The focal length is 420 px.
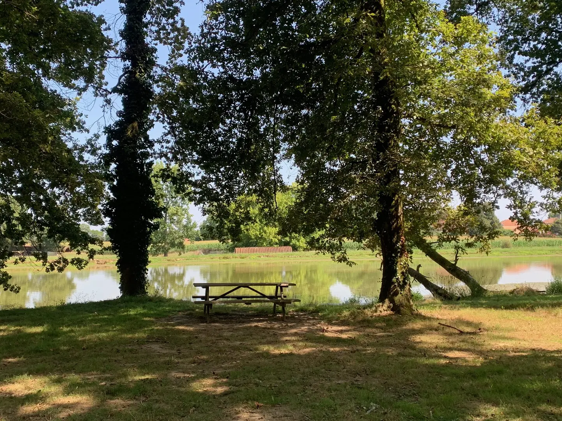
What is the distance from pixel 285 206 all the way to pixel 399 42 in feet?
21.5

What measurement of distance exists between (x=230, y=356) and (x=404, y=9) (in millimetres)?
7029

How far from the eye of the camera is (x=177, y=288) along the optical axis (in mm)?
21114

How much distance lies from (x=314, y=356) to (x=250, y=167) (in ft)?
17.3

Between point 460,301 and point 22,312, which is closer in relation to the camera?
point 22,312

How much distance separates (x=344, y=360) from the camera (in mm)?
5456

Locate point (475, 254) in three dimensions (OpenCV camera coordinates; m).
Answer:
(21.56, 4.92, 46.01)

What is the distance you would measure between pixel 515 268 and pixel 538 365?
97.8ft

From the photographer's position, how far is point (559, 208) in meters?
8.19

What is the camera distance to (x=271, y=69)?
8595mm

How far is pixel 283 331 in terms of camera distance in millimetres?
7637

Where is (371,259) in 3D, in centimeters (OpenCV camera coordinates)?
(889, 479, 4066)

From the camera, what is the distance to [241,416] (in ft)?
11.8

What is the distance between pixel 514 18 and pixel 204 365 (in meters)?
13.7

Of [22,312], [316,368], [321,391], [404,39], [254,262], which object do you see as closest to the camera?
[321,391]

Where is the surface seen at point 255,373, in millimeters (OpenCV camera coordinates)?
(-298, 1930, 4928)

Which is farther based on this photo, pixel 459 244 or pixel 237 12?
pixel 459 244

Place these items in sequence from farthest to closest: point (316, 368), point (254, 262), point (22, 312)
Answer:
point (254, 262) → point (22, 312) → point (316, 368)

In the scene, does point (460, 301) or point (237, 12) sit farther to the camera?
point (460, 301)

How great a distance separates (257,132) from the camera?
9.68 m

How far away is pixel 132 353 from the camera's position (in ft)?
19.8

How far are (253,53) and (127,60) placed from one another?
638 centimetres

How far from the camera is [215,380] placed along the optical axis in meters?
4.66
